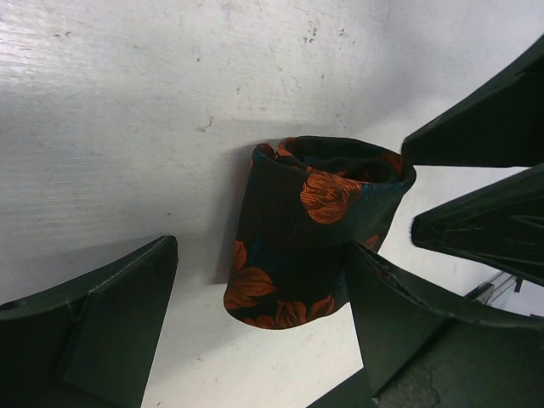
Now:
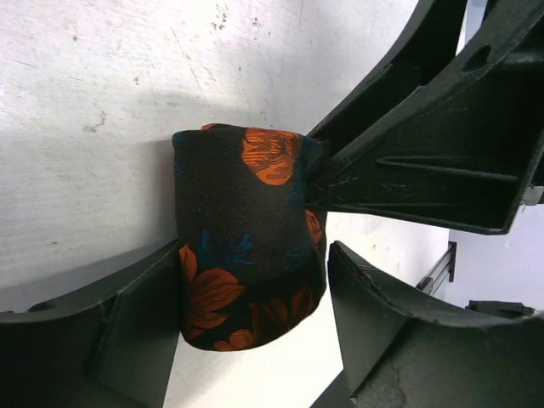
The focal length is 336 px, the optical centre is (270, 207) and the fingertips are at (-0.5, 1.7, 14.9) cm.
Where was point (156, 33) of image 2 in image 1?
[257, 50]
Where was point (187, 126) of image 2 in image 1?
[271, 128]
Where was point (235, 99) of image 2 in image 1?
[315, 103]
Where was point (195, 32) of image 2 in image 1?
[288, 47]
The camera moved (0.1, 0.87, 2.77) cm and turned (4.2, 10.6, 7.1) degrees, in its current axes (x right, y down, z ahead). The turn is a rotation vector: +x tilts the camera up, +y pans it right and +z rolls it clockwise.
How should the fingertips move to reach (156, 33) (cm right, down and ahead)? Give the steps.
In image 1: (257, 50)
Lens distortion: small
Without the rotation = (257, 50) rotated by (-4.2, -10.6, -7.1) degrees = (177, 82)
Parallax in y = 82 - 33 = 49 px
Pixels from centre = 82 - 207 = -125 px
Depth = (focal length * move down - pixels from centre * move ahead) / parallax = (336 * 0.87 - (-125) * 2.77) / 49 = (292.32 - (-346.25)) / 49 = 638.57 / 49 = 13.0 cm
Right of the camera = (x - centre x) * depth / focal length = (156 - 270) * 13.0 / 336 = -4.4 cm
Down from the camera = (y - centre y) * depth / focal length = (33 - 207) * 13.0 / 336 = -6.7 cm
From the fingertips = (right, down, depth) - fingertips = (-4.4, -6.7, 13.0) - (-0.5, 1.7, 14.9) = (-3.9, -8.4, -1.9) cm
If I closed now, would that point be between the fingertips? no
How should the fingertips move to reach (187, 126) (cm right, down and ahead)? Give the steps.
In image 1: (271, 128)
Lens distortion: small
Without the rotation = (271, 128) rotated by (-4.2, -10.6, -7.1) degrees = (200, 157)
Parallax in y = 157 - 126 = 31 px
Pixels from centre = 157 - 207 = -50 px
Depth = (focal length * move down - pixels from centre * move ahead) / parallax = (336 * 0.87 - (-50) * 2.77) / 31 = (292.32 - (-138.5)) / 31 = 430.82 / 31 = 13.9 cm
Right of the camera = (x - centre x) * depth / focal length = (187 - 270) * 13.9 / 336 = -3.4 cm
Down from the camera = (y - centre y) * depth / focal length = (126 - 207) * 13.9 / 336 = -3.4 cm
From the fingertips = (right, down, depth) - fingertips = (-3.4, -3.4, 13.9) - (-0.5, 1.7, 14.9) = (-2.9, -5.1, -1.0) cm
If I closed now, would that point be between the fingertips? no
